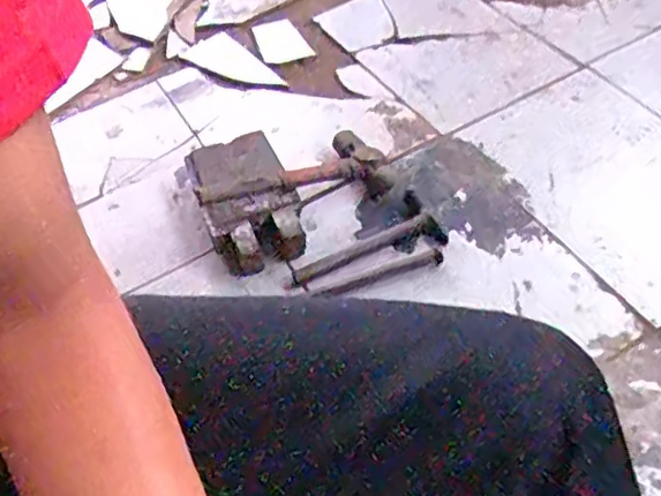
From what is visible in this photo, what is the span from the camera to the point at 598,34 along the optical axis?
1.149 m

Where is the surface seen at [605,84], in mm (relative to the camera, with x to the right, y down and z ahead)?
(431, -256, 1099)

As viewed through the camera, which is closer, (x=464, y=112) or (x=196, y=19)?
(x=464, y=112)

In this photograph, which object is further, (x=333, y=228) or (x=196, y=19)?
(x=196, y=19)

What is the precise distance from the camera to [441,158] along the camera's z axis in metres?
0.984

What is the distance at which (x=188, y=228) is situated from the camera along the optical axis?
0.993 metres

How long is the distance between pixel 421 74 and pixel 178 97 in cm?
39.1

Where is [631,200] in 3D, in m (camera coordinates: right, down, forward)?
(0.526, -0.084, 1.224)

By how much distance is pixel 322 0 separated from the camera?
4.326 feet

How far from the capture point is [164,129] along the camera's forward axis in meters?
1.089

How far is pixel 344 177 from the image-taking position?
0.953m

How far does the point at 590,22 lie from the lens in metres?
1.157

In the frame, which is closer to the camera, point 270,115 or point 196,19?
point 270,115

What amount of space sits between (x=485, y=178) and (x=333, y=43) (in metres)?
0.410

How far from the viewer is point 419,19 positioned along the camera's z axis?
1180mm

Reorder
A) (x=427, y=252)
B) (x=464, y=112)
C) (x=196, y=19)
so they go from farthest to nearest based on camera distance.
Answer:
(x=196, y=19) → (x=464, y=112) → (x=427, y=252)

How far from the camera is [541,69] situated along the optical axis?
1.009 meters

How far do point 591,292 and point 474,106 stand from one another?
32.7 cm

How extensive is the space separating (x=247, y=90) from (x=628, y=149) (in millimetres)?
630

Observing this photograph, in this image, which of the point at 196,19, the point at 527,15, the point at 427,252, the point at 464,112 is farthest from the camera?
the point at 196,19

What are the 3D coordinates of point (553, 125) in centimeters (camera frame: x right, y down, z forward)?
(33.0, -18.2, 103.7)

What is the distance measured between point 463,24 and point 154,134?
1.722 ft

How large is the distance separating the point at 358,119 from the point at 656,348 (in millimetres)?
517
